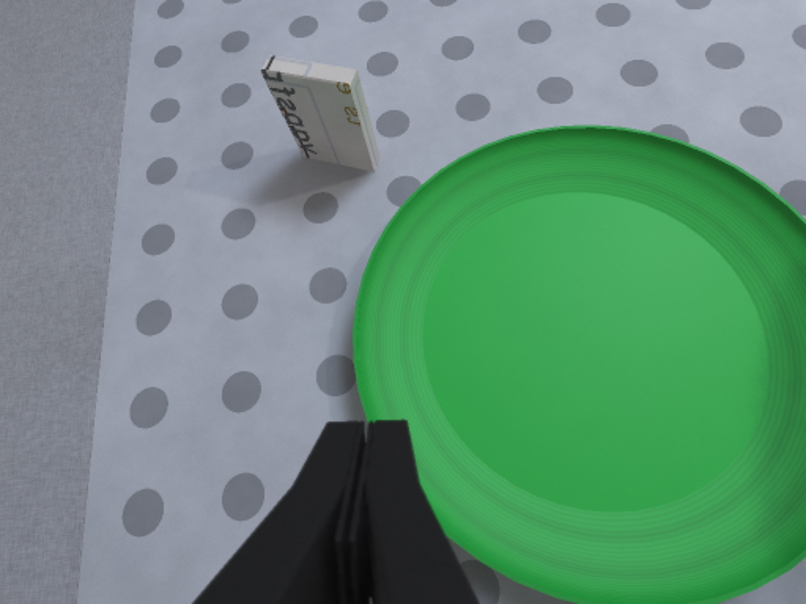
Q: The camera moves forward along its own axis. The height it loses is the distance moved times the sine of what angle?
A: 69 deg
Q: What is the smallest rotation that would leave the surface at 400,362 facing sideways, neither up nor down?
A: 71 deg
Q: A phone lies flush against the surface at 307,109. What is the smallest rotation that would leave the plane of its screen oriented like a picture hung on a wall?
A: 0 deg
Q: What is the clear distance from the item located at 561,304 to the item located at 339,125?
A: 1.5 inches
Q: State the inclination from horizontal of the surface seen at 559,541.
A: 20 deg
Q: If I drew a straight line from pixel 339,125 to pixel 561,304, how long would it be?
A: 6.0 inches
